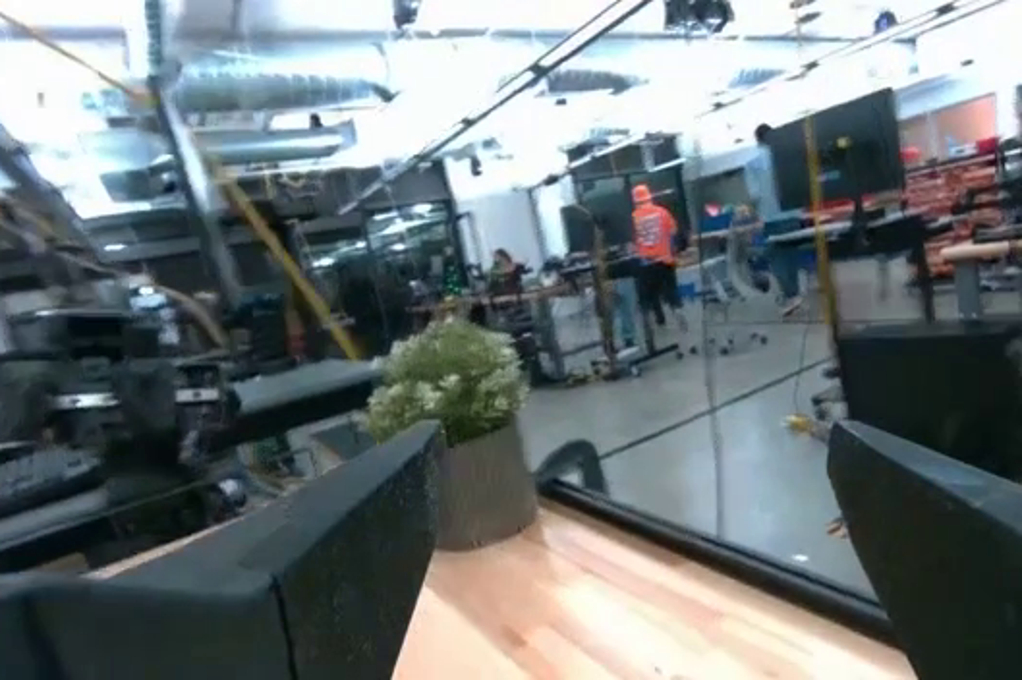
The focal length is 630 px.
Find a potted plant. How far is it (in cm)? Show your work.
Position in the image: (453, 379)
Edge pixels: (424, 331), (489, 543)
Size in pixels = √((489 − 424)² + (543 − 331)²) = 222 px
True size ≈ 23.1 cm
Depth = focal length × true size ÷ size in pixels = 630 × 23.1 ÷ 222 = 65.6 cm
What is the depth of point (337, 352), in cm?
142.2
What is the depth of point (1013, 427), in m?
2.19
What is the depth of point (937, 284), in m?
2.84
